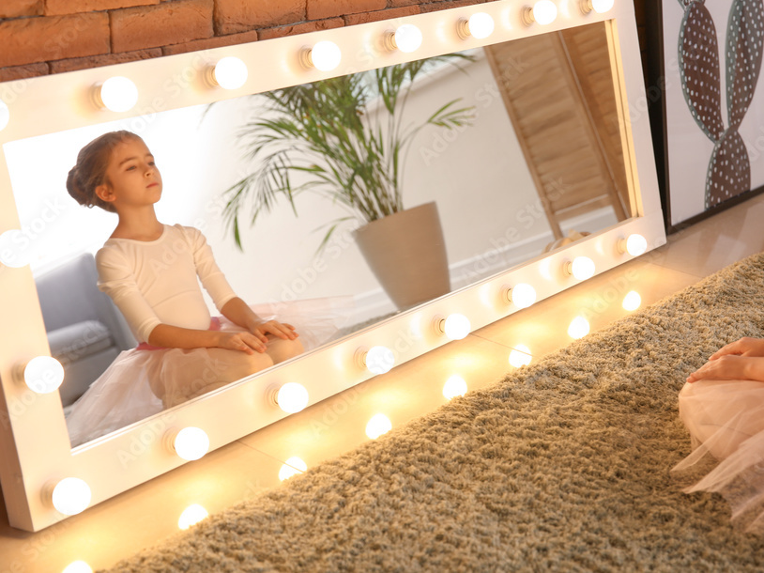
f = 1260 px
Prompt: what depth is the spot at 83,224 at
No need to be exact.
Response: 249 centimetres

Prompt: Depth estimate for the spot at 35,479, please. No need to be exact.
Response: 241 centimetres

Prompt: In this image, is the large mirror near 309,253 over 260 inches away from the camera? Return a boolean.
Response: False

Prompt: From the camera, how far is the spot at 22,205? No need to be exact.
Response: 241 centimetres

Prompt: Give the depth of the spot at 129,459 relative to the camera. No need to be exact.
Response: 253 centimetres

